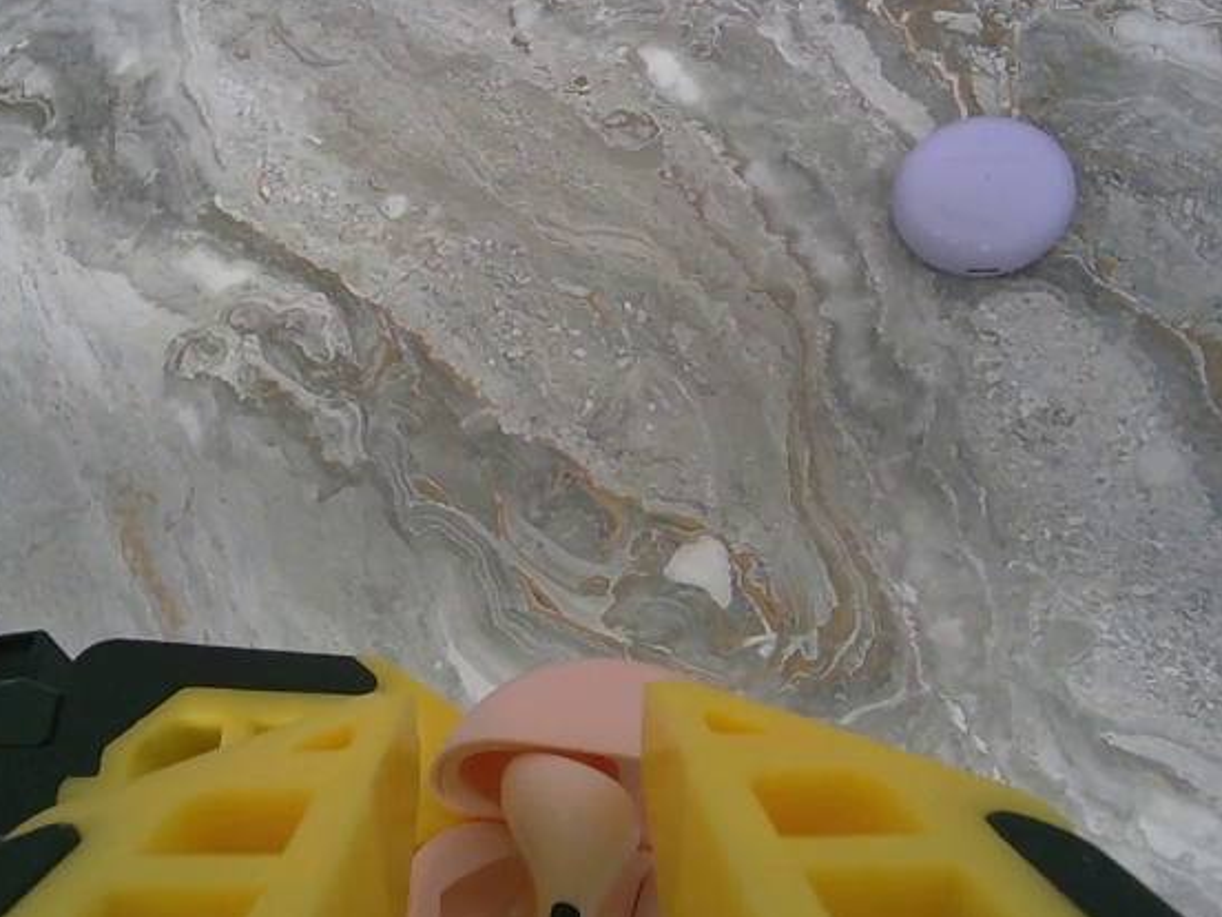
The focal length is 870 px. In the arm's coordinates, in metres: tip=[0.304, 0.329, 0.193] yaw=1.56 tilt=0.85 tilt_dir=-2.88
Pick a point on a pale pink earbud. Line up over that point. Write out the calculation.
Pale pink earbud: pixel (572, 822)
Spot straight below the gripper: (547, 727)
Offset right in the image ~ 0.000 m
Offset up in the image ~ -0.010 m
Image right, in the arm's axes = (cos(yaw), sin(yaw)) = (cos(1.56), sin(1.56)) = (0.011, 1.000)
Image up, in the arm's axes = (-sin(yaw), cos(yaw)) = (-1.000, 0.011)
Move = offset right * image right + offset up * image up = 0.000 * (0.011, 1.000) + (-0.010) * (-1.000, 0.011) = (0.010, 0.000) m
New position = tip + move = (0.304, 0.329) + (0.010, 0.000) = (0.314, 0.329) m
Length of the move = sqrt(0.010**2 + 0.000**2) = 0.010 m
Already lined up (within 0.02 m)? 0.010 < 0.02, so yes
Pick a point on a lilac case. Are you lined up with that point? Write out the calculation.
Lilac case: pixel (981, 198)
Spot straight below the gripper: (547, 727)
Offset right in the image ~ 0.095 m
Offset up in the image ~ 0.144 m
Image right, in the arm's axes = (cos(yaw), sin(yaw)) = (cos(1.56), sin(1.56)) = (0.011, 1.000)
Image up, in the arm's axes = (-sin(yaw), cos(yaw)) = (-1.000, 0.011)
Move = offset right * image right + offset up * image up = 0.095 * (0.011, 1.000) + 0.144 * (-1.000, 0.011) = (-0.143, 0.097) m
New position = tip + move = (0.304, 0.329) + (-0.143, 0.097) = (0.161, 0.426) m
Length of the move = sqrt((-0.143)**2 + 0.097**2) = 0.173 m
Lined up (within 0.02 m)? 0.173 >= 0.02, so no
